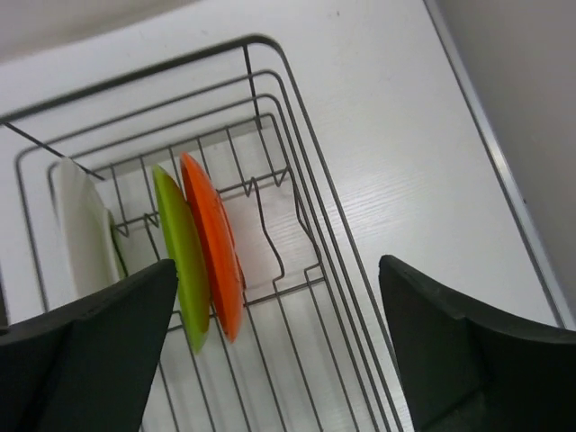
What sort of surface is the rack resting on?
A plain white surface

Compare the orange plate at pixel [211, 252] with the spot at pixel [18, 342]: which one is closer to the camera?
the spot at pixel [18, 342]

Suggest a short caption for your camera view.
Colourful plates in a wire rack

Camera distance of the spot at pixel [404, 290]? Measure in meters. No need to be exact.
about 0.12 meters

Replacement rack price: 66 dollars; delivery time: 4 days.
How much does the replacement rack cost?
The replacement rack costs 66 dollars.

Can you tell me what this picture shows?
A dark wire rack on a pale surface holds a whitish, a green and an orange plate-like item standing on edge, with two black gripper fingers in the foreground.

